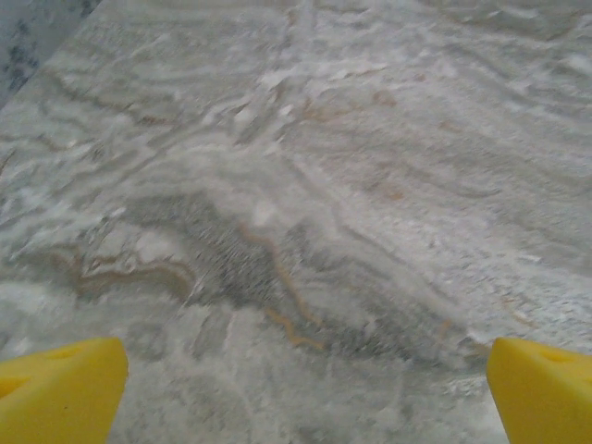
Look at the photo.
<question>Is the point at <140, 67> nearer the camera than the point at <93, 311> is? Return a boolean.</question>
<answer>false</answer>
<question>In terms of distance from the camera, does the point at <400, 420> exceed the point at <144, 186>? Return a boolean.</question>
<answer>false</answer>
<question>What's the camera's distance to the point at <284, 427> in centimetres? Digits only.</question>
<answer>12.8</answer>
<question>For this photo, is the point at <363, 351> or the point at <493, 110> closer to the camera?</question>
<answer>point at <363, 351></answer>
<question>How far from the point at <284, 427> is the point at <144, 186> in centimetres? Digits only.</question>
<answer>13.4</answer>
